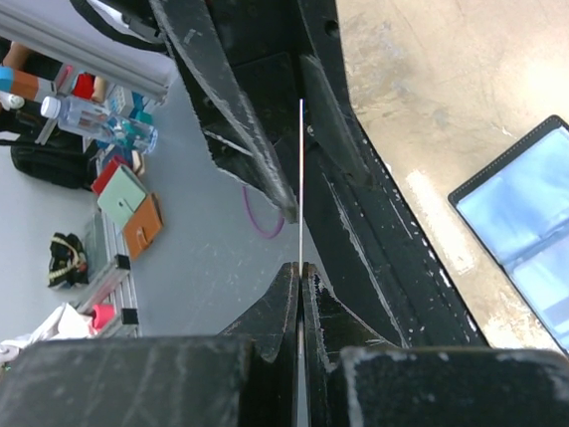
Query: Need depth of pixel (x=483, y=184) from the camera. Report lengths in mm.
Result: 318 millimetres from the camera.
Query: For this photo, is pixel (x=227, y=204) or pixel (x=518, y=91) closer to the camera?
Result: Pixel (x=518, y=91) is closest.
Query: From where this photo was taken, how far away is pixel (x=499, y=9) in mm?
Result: It's roughly 339 millimetres from the lens.
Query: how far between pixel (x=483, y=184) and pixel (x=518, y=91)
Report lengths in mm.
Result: ~84 millimetres
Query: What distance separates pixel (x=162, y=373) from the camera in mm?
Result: Maybe 32 millimetres.
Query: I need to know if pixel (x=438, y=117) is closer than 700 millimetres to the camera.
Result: yes
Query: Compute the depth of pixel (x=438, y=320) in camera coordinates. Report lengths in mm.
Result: Roughly 327 millimetres from the viewpoint.
